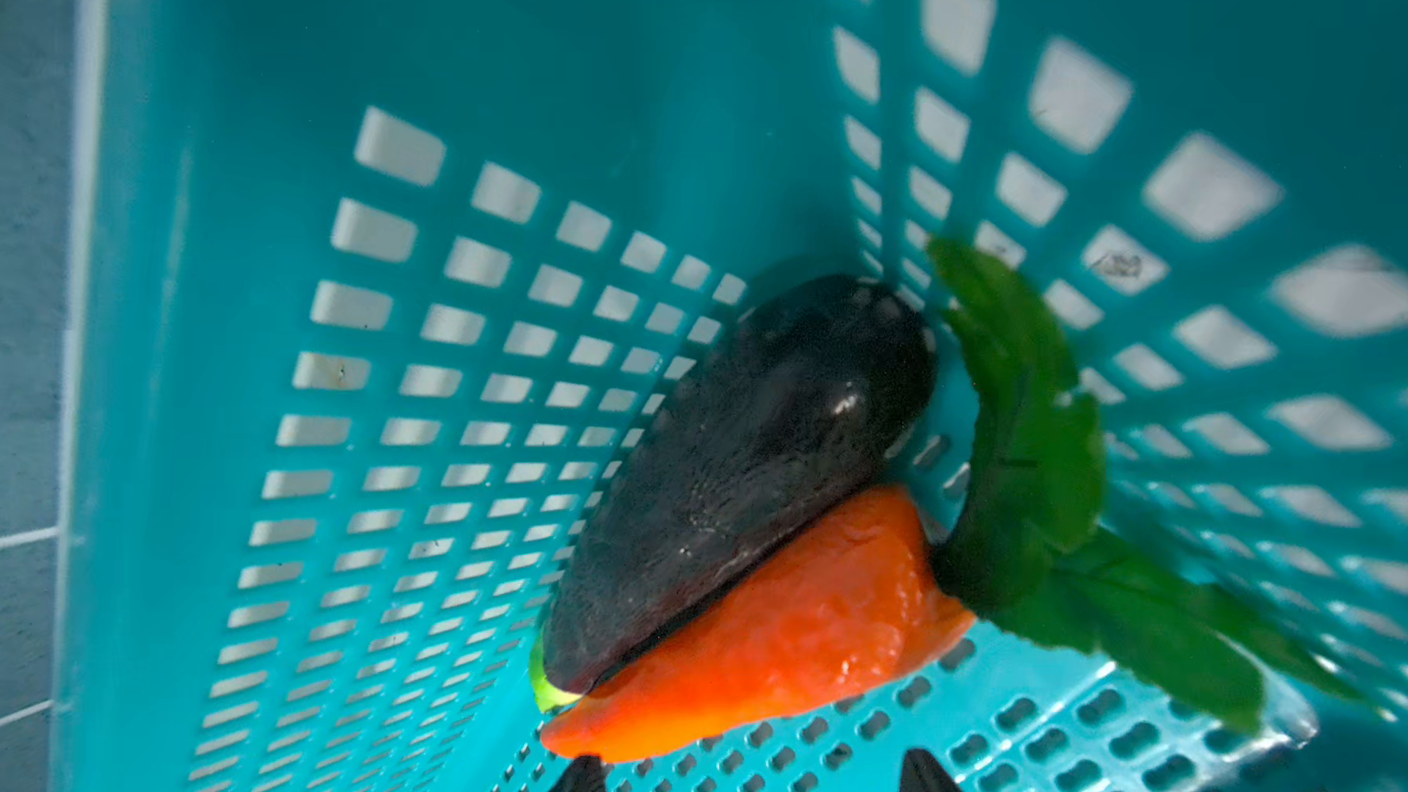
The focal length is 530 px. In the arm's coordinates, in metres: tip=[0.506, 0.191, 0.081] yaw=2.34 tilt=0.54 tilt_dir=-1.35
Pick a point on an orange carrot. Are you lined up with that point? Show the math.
Orange carrot: at (778, 635)
Spot straight below the gripper: (788, 707)
Error right in the picture ≈ -0.002 m
Error up in the picture ≈ 0.016 m
Picture right, in the arm's axes = (cos(yaw), sin(yaw)) = (cos(2.34), sin(2.34)) = (-0.696, 0.718)
Picture up, in the arm's axes = (-sin(yaw), cos(yaw)) = (-0.718, -0.696)
Move = error right × picture right + error up × picture up = -0.002 × (-0.696, 0.718) + 0.016 × (-0.718, -0.696) = (-0.010, -0.013) m
Goal = tip + move = (0.506, 0.191) + (-0.010, -0.013) = (0.496, 0.178) m
Length of the move = √((-0.010)² + (-0.013)²) = 0.016 m
Lined up (within 0.02 m)? 0.016 < 0.02, so yes
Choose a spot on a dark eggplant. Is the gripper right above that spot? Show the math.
Dark eggplant: at (754, 454)
Spot straight below the gripper: (788, 707)
Error right in the picture ≈ -0.006 m
Error up in the picture ≈ 0.051 m
Picture right, in the arm's axes = (cos(yaw), sin(yaw)) = (cos(2.34), sin(2.34)) = (-0.696, 0.718)
Picture up, in the arm's axes = (-sin(yaw), cos(yaw)) = (-0.718, -0.696)
Move = error right × picture right + error up × picture up = -0.006 × (-0.696, 0.718) + 0.051 × (-0.718, -0.696) = (-0.032, -0.040) m
Goal = tip + move = (0.506, 0.191) + (-0.032, -0.040) = (0.474, 0.151) m
Length of the move = √((-0.032)² + (-0.040)²) = 0.051 m
Lined up (within 0.02 m)? 0.051 ≥ 0.02, so no
